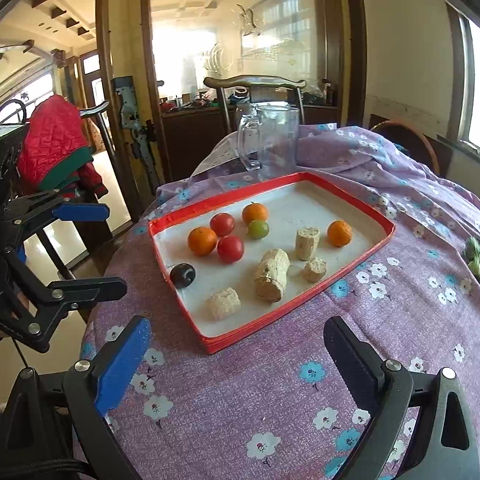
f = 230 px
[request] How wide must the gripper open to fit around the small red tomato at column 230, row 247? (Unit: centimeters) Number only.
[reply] 3.1
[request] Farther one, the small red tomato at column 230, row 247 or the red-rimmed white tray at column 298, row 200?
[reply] red-rimmed white tray
